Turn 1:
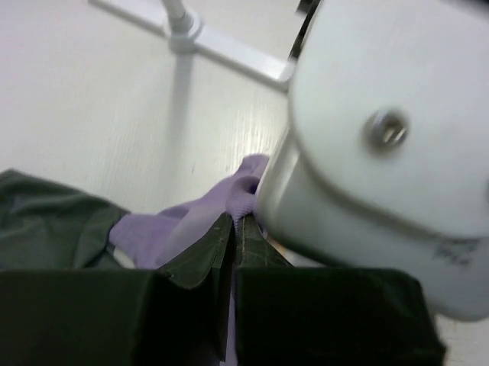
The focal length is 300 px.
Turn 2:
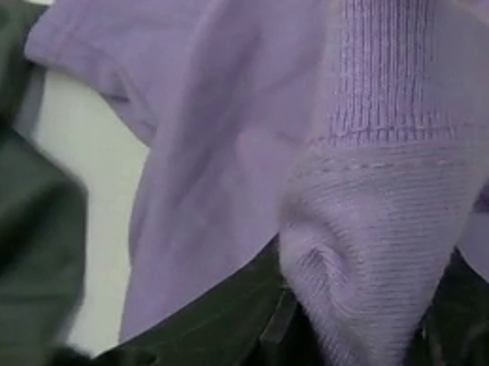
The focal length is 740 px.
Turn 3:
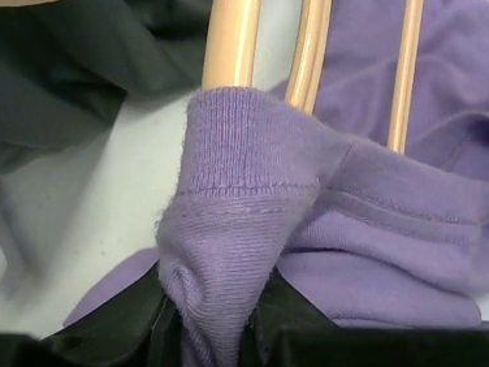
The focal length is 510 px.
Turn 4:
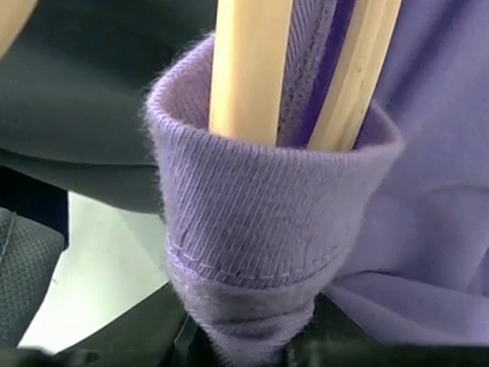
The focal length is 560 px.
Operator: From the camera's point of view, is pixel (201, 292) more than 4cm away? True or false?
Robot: true
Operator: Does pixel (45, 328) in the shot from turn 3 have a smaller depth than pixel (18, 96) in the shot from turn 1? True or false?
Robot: true
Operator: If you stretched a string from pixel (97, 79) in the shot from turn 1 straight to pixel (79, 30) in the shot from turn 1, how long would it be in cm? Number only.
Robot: 9.8
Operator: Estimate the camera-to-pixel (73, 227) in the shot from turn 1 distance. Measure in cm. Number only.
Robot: 37.5
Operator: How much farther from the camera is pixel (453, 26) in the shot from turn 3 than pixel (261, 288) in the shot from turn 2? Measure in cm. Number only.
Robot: 19.5
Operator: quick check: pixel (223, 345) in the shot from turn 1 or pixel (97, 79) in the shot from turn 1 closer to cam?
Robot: pixel (223, 345) in the shot from turn 1
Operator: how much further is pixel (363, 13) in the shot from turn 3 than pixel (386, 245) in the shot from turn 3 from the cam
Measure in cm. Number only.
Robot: 14.2
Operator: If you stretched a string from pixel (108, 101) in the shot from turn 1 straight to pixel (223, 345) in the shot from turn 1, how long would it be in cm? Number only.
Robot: 42.3
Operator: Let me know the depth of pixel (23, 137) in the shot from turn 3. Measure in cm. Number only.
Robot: 23.9
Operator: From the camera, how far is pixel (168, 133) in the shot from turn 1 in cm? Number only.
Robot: 40.1
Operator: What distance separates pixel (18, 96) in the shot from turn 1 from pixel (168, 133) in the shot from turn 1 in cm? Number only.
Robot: 24.1
